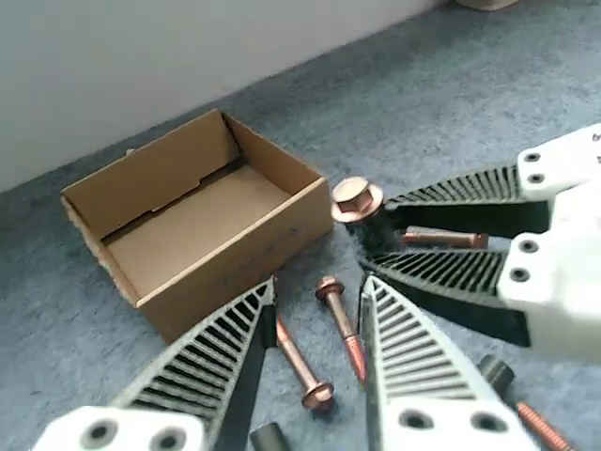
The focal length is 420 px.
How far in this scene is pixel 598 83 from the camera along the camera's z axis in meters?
0.42

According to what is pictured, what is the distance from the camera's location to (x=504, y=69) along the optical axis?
459mm

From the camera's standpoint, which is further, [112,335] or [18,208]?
[18,208]

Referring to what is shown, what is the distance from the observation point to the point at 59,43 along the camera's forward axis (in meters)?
0.40

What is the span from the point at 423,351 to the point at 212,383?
0.160 feet

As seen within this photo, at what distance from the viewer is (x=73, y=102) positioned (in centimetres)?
43.2

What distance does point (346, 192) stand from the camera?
15.8 centimetres

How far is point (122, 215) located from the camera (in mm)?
360

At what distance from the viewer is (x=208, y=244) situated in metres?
0.34

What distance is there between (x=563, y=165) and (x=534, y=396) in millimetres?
154

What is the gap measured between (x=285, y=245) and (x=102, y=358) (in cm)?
14.6

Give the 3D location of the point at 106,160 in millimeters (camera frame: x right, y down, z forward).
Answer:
(-207, -69, 454)

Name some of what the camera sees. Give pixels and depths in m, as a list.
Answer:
- box (187, 217): 0.368 m

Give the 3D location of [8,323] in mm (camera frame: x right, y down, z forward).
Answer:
(-222, 75, 323)

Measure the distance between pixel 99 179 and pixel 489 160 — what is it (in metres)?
0.33

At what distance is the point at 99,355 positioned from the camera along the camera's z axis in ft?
0.95

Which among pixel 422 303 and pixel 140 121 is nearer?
pixel 422 303

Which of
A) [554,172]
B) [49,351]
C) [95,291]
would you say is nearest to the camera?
[554,172]
